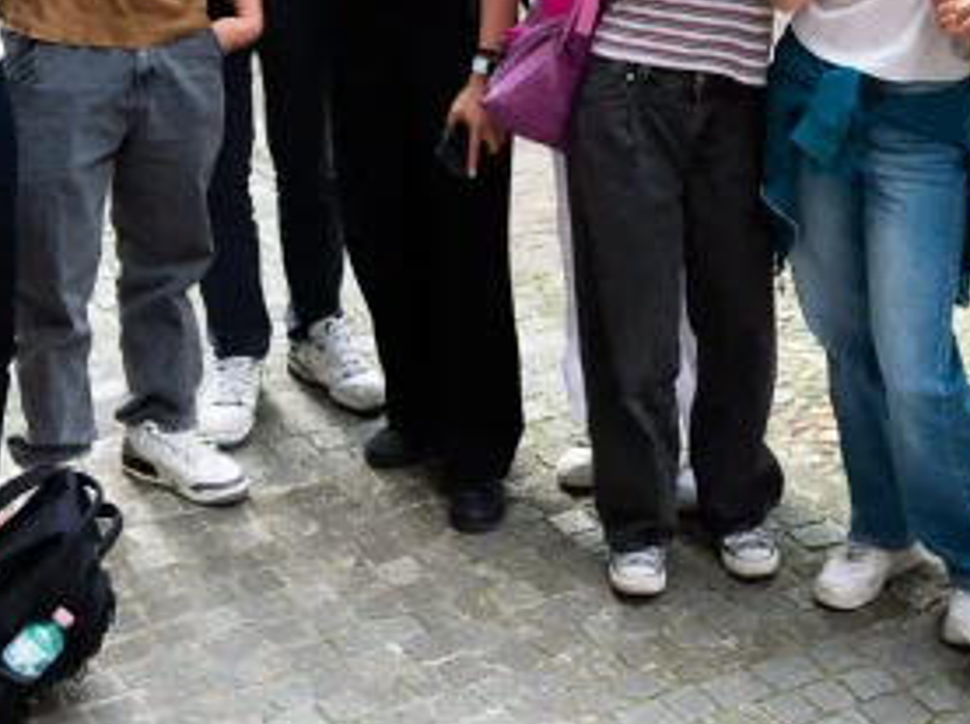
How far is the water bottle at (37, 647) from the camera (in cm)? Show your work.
Opposite edges: (63, 607), (14, 682)
Actual size ≈ 15.3 cm
Size in the image = √((63 - 14)² + (682 - 607)²) = 90 px
Focal length ≈ 2450 px
Distance from the camera = focal length × actual size / size in the image = 2450 × 15.3 / 90 = 416.5 cm
